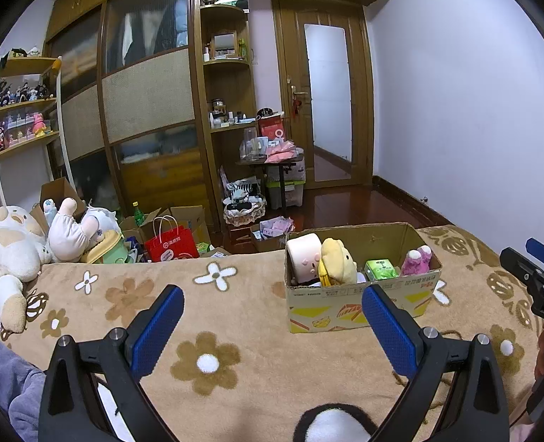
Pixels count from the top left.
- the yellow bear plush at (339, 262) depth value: 11 in.
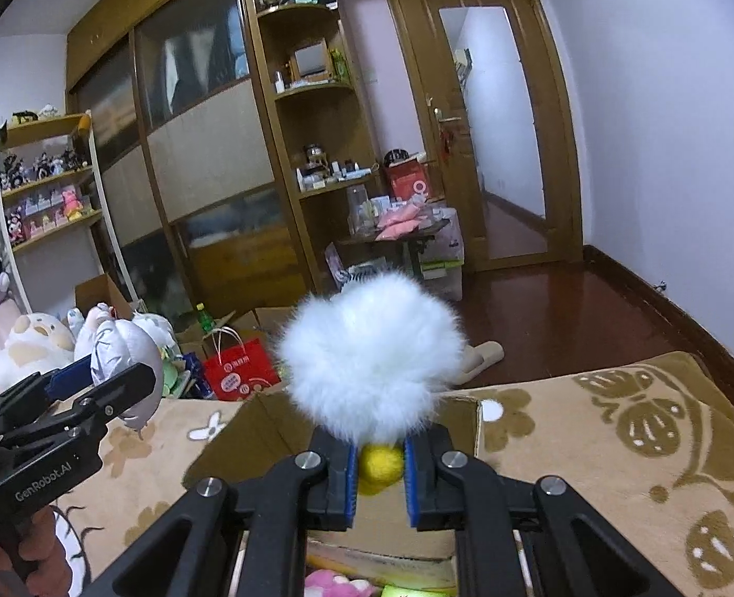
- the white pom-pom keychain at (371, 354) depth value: 4 in.
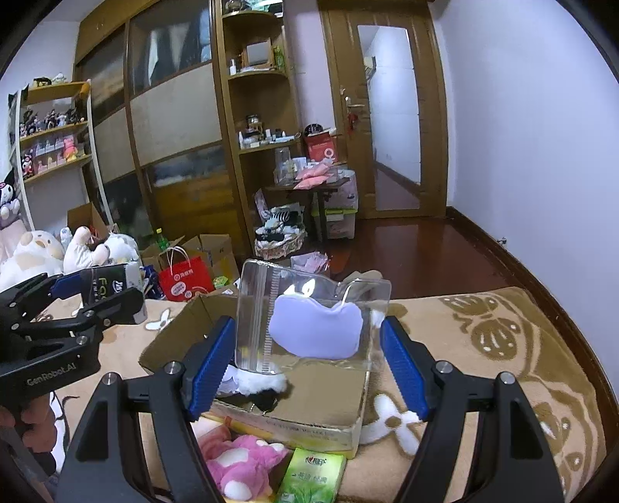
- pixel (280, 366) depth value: 4 in.
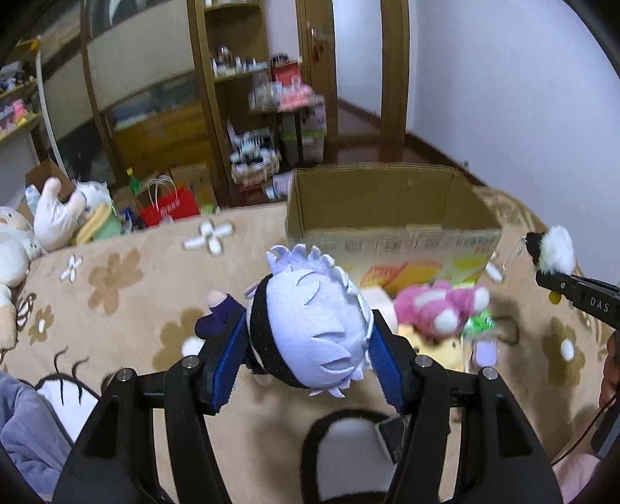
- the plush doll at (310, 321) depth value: 4 in.
